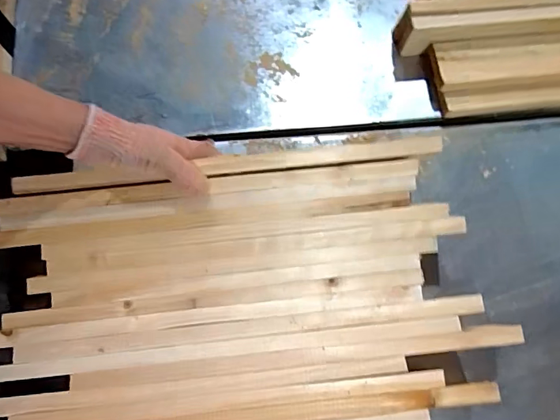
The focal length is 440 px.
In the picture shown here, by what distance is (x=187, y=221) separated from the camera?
0.500 m

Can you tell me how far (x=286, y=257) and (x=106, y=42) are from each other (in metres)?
0.422

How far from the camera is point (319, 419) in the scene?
469 millimetres

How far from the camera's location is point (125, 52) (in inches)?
25.34

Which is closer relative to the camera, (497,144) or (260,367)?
(260,367)

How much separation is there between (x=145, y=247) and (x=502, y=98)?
527mm

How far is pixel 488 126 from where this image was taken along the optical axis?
64.4 cm

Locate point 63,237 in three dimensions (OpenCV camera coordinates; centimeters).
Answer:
(-24.2, 3.1, 48.7)

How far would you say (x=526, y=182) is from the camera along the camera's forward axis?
0.623 meters

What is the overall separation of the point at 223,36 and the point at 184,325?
1.395 ft

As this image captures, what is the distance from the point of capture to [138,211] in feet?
1.614

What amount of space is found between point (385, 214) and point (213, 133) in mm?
262

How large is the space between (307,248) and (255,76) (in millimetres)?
281

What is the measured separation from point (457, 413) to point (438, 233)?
0.731 feet

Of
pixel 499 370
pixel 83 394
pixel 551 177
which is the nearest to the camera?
pixel 83 394

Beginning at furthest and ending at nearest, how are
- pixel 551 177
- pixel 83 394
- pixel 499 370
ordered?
pixel 551 177 → pixel 499 370 → pixel 83 394

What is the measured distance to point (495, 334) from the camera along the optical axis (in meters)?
0.518

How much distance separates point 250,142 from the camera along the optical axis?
2.047ft

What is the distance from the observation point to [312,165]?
1.681ft

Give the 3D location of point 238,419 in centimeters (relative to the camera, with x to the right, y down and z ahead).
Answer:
(-4.4, 22.0, 46.5)

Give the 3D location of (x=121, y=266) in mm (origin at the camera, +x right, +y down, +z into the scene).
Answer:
(-179, 64, 495)

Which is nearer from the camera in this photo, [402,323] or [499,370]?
[402,323]
